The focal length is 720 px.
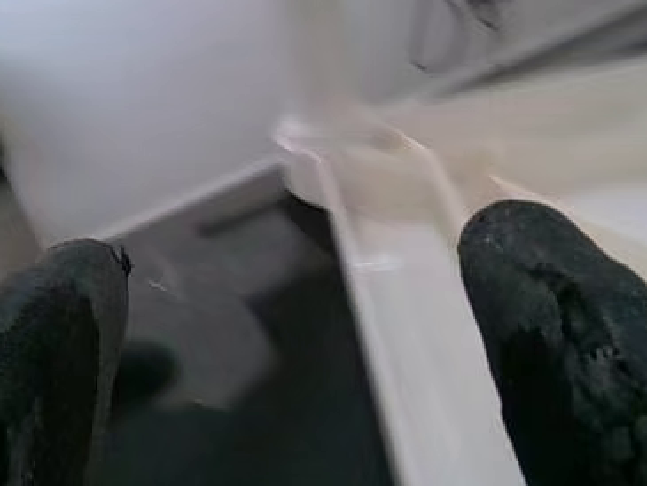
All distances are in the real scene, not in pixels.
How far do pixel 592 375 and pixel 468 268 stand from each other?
0.089 ft

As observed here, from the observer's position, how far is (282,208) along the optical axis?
38.5 cm

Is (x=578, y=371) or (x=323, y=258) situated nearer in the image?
(x=578, y=371)

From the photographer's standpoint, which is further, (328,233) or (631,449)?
(328,233)

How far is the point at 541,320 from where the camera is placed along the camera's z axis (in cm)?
8.0

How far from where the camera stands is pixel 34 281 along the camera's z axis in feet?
0.261

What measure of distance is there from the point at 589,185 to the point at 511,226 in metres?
0.265

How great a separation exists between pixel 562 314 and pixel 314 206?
1.017ft

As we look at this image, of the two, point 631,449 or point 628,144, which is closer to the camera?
point 631,449

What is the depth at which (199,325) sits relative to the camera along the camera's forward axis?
0.327m

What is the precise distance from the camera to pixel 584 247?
0.084m

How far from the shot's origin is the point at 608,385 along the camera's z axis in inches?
2.76

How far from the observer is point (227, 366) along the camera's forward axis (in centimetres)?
30.5

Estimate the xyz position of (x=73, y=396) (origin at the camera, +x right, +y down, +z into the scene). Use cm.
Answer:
(-2.7, 1.7, 7.8)

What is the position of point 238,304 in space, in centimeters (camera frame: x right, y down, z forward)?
(-4.0, 2.8, 33.4)

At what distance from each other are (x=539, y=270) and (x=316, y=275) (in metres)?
0.262

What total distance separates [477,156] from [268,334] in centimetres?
13.6

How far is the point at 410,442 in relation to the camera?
0.798 ft

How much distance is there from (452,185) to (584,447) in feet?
0.914

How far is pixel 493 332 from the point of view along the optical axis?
0.299ft

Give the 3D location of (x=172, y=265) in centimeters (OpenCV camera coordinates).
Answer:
(-7.7, 1.1, 36.4)
